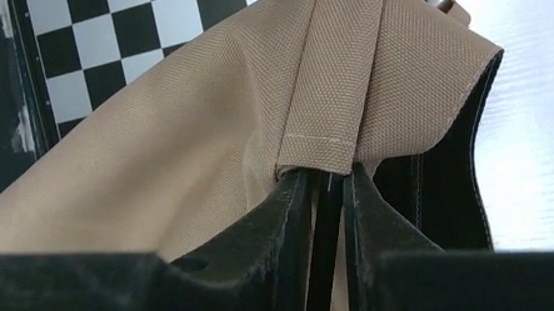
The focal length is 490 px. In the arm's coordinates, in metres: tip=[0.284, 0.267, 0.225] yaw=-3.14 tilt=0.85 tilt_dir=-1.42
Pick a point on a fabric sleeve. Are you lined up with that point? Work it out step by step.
Fabric sleeve: at (334, 65)
Spot straight below the gripper: (328, 169)
Error right in the picture ≈ 0.005 m
Error up in the picture ≈ 0.031 m
Picture right, in the arm's axes = (cos(yaw), sin(yaw)) = (cos(-3.14), sin(-3.14)) = (-1.000, -0.002)
Picture up, in the arm's axes = (-sin(yaw), cos(yaw)) = (0.002, -1.000)
Move = error right × picture right + error up × picture up = 0.005 × (-1.000, -0.002) + 0.031 × (0.002, -1.000) = (-0.005, -0.031) m
Goal = tip + move = (0.284, 0.267) + (-0.005, -0.031) = (0.279, 0.236) m
Length of the move = √((-0.005)² + (-0.031)²) = 0.031 m
Lined up (within 0.02 m)? 0.031 ≥ 0.02, so no
